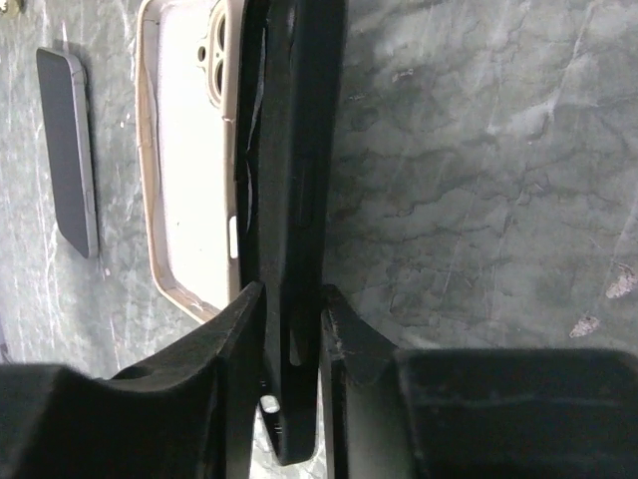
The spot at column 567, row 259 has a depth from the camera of 109 millimeters.
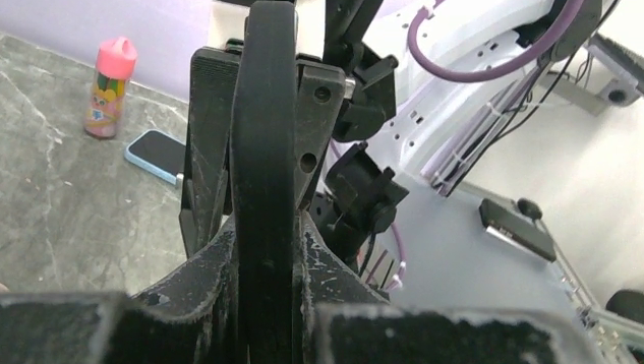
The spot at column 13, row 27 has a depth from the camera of 670 millimeters.
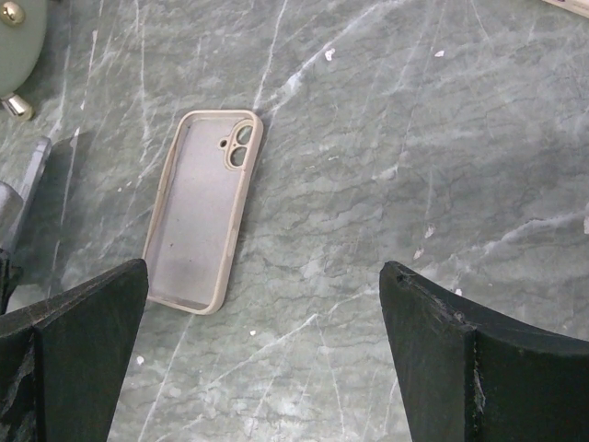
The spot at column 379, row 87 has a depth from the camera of 271 millimeters.
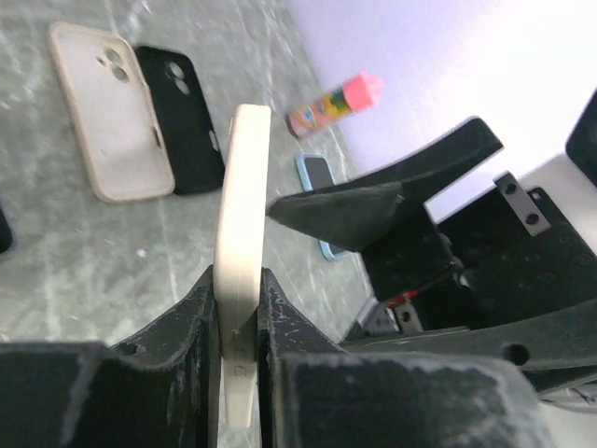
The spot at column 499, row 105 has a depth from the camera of 649 millimeters.
